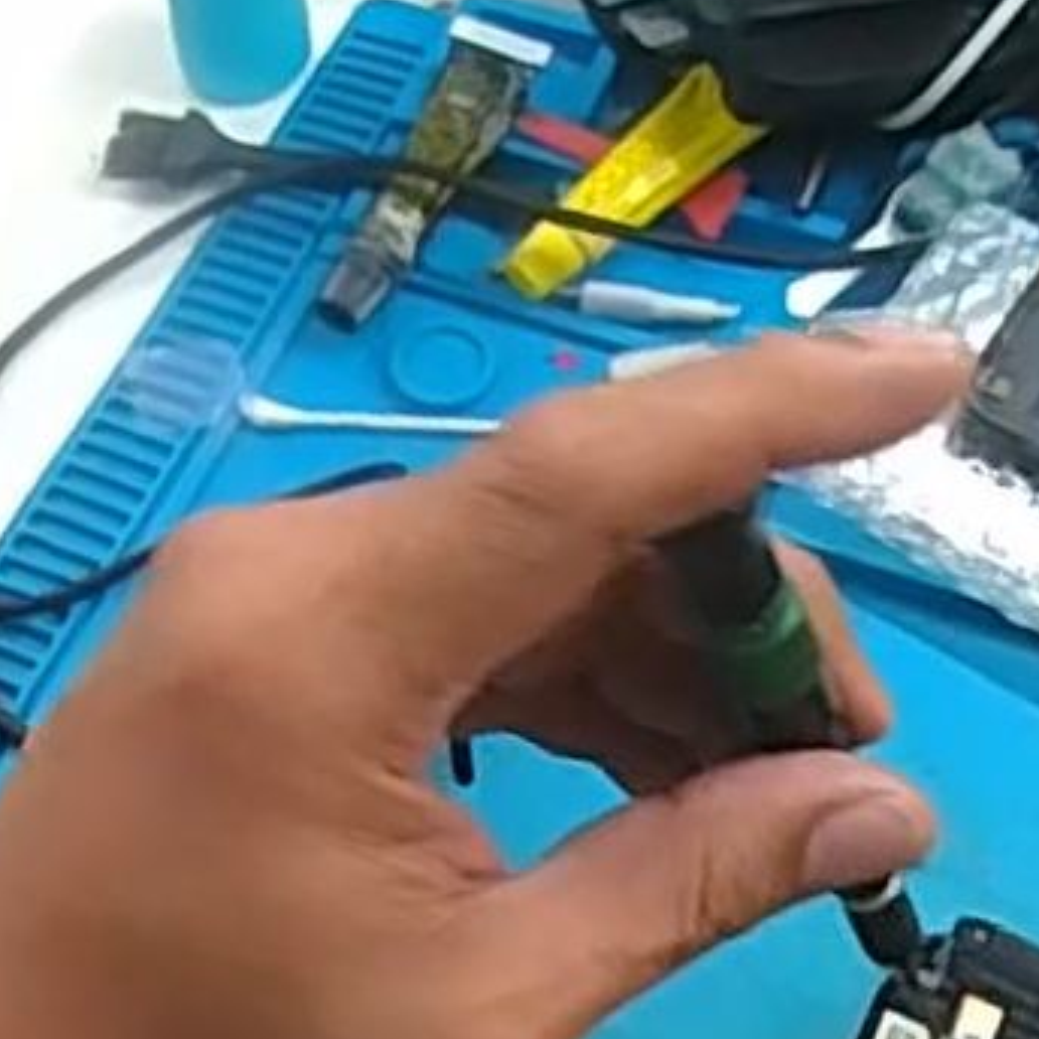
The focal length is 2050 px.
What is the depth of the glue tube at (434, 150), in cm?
48.0
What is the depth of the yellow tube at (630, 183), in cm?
47.4
